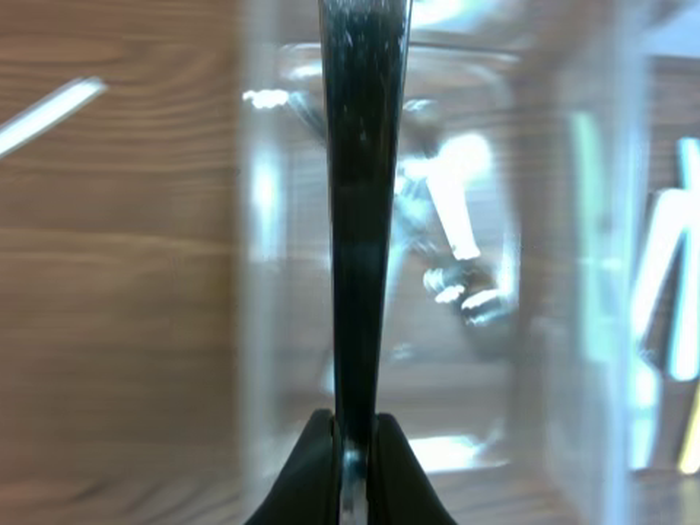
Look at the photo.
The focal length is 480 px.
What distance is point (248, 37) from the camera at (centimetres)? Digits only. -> 31.1
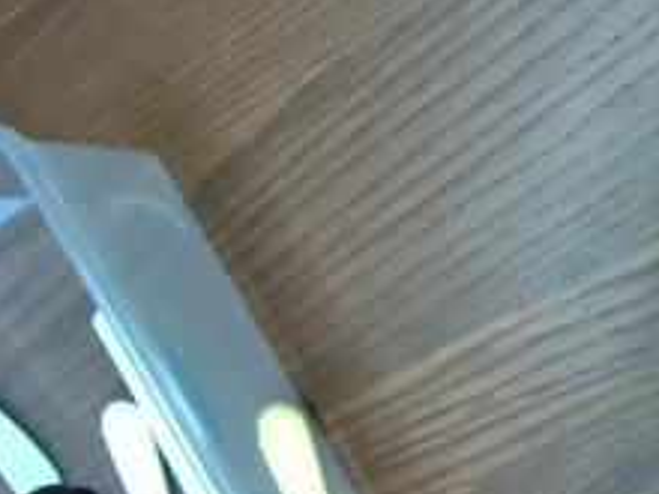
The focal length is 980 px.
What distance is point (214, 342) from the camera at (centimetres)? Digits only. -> 38.6
